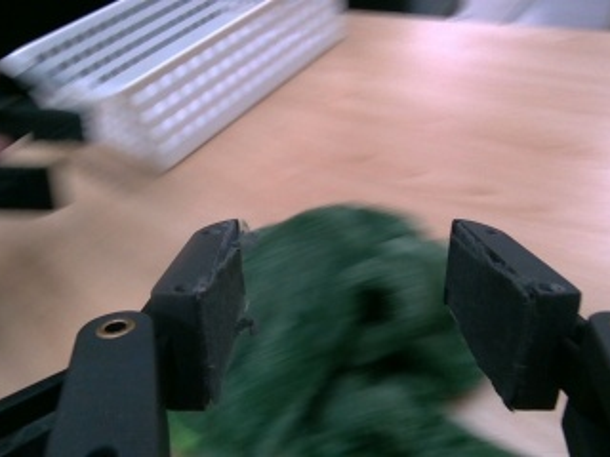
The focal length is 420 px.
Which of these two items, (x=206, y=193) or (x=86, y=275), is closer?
(x=86, y=275)

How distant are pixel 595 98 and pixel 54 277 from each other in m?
0.426

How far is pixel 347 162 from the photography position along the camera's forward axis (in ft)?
1.047

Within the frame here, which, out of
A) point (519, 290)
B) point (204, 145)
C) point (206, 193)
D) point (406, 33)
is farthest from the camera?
point (406, 33)

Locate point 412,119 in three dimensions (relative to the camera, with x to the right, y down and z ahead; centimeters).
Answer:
(8.9, -9.1, 34.2)

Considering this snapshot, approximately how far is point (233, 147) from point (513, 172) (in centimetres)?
22.5

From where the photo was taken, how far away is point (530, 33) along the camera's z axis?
1.322ft

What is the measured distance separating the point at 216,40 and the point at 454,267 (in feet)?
1.059

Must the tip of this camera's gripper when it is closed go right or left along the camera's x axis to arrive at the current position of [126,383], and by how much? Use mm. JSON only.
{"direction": "left", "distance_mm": 35}

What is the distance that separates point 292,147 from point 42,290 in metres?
0.213

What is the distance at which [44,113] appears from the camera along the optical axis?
250 mm

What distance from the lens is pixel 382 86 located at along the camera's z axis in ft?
1.268

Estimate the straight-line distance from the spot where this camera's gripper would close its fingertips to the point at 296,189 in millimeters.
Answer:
202

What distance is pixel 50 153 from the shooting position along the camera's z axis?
43.1 cm

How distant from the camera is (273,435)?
0.172 metres

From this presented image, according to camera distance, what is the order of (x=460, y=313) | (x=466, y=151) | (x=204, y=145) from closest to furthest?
(x=460, y=313) → (x=466, y=151) → (x=204, y=145)

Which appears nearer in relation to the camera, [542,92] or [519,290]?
[519,290]

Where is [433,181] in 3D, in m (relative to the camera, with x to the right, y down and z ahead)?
(0.089, -0.032, 0.286)

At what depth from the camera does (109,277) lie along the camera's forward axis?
28.5 cm

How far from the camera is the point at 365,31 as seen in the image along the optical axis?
481 millimetres

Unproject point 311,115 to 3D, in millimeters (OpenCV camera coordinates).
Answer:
(6, -103, 376)

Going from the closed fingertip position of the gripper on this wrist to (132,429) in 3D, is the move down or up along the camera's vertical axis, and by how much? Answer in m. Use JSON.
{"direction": "down", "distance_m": 0.017}

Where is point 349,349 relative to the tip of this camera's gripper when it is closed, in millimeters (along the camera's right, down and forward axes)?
(9, 46, 66)

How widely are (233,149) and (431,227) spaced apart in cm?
19.0

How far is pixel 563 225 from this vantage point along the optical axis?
239 mm

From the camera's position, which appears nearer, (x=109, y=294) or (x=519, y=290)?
(x=519, y=290)
